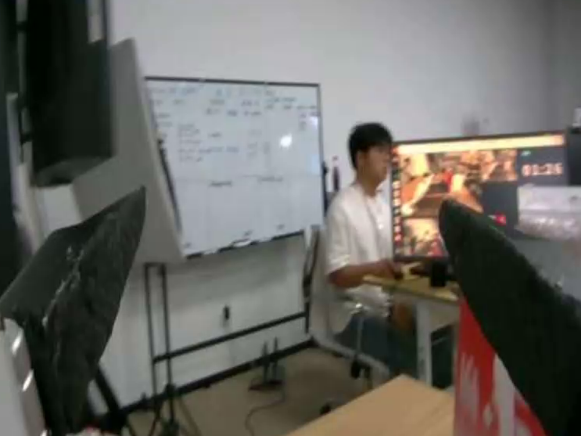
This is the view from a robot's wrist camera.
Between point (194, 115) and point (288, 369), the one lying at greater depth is point (288, 369).
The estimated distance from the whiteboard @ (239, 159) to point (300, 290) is 1.1 metres.
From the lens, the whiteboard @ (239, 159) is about 2.9 metres away.
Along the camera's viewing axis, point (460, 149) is 1.5 metres out.
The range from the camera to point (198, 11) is 2.7 metres.
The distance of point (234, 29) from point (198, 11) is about 0.3 metres.
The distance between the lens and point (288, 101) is 3.1 metres.
